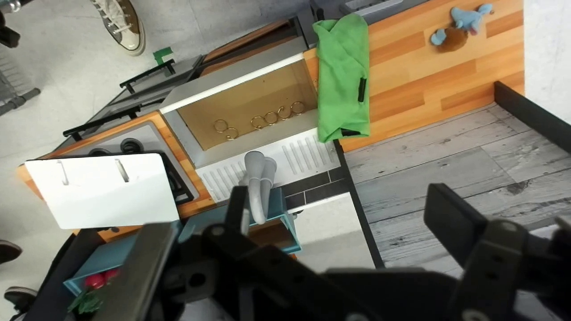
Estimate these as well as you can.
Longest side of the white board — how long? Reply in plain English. Best guess, 0.30 meters.
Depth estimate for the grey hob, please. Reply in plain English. The grey hob sits about 0.72 meters away.
